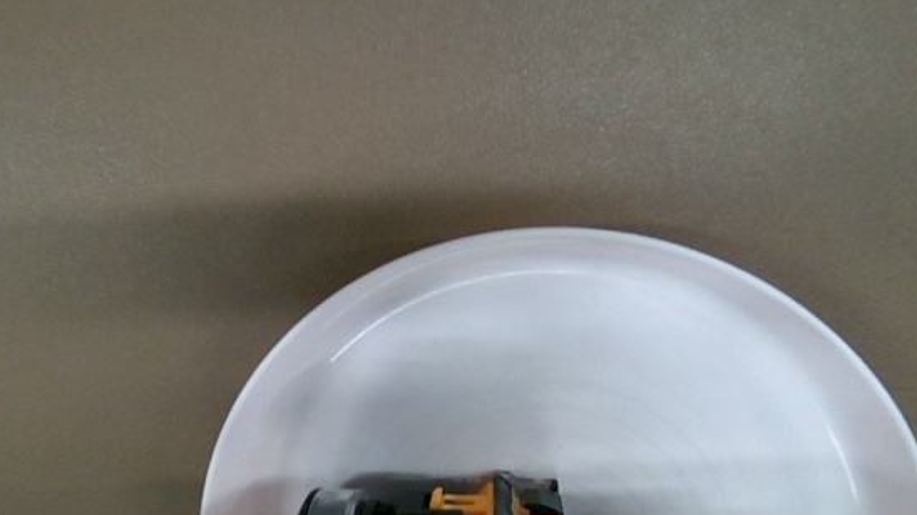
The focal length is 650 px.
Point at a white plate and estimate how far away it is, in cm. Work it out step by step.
Location: (712, 430)
Edge pixels: (204, 500), (915, 439)
Size in the image = √((915 - 204)² + (500 - 439)²) = 714 px
Physical size ≈ 17.6 cm
Distance from the camera = focal length · physical size / size in the image = 650 · 17.6 / 714 = 16.0 cm
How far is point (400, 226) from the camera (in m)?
0.17
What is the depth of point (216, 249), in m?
0.17
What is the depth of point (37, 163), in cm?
17.3
